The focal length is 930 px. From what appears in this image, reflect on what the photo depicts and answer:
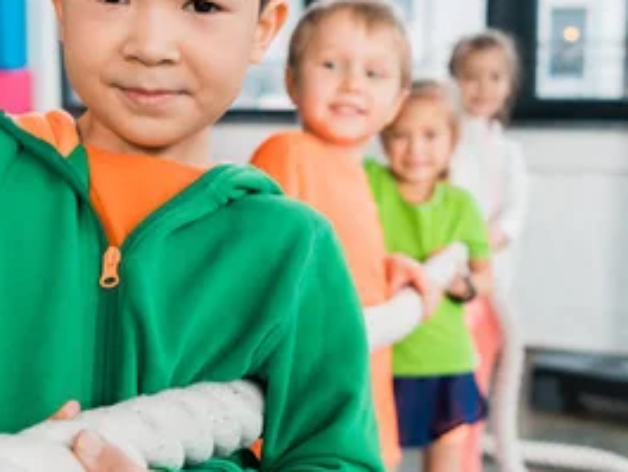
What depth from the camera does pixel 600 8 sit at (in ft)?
11.9

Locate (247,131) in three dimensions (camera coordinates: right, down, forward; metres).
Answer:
(-0.31, -0.48, 4.28)

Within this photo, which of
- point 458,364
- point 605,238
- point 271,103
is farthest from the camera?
point 271,103

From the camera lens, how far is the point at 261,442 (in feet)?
2.40

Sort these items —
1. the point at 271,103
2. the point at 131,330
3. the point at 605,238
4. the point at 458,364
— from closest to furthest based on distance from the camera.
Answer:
the point at 131,330 < the point at 458,364 < the point at 605,238 < the point at 271,103

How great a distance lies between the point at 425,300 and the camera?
1272mm

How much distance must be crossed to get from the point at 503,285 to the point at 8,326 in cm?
181

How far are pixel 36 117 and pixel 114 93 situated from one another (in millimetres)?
91

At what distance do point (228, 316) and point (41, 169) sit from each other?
0.17m

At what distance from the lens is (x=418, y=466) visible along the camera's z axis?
263 centimetres

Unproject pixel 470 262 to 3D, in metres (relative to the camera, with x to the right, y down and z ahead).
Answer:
(0.30, 0.05, 1.79)

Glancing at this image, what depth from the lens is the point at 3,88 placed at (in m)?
4.33

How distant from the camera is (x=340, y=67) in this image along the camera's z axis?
4.49 feet

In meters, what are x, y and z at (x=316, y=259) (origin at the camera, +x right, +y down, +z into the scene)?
(0.00, 0.02, 0.70)

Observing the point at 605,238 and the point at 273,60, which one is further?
the point at 273,60

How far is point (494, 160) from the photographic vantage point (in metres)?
2.44

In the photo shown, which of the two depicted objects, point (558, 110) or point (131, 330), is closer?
point (131, 330)

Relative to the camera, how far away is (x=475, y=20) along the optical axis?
388cm

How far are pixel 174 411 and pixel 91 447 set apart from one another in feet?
0.27

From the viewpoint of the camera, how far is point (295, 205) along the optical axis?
0.71m

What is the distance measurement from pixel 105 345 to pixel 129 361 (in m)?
0.02

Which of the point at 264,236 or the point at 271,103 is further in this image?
the point at 271,103

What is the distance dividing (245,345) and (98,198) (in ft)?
0.49
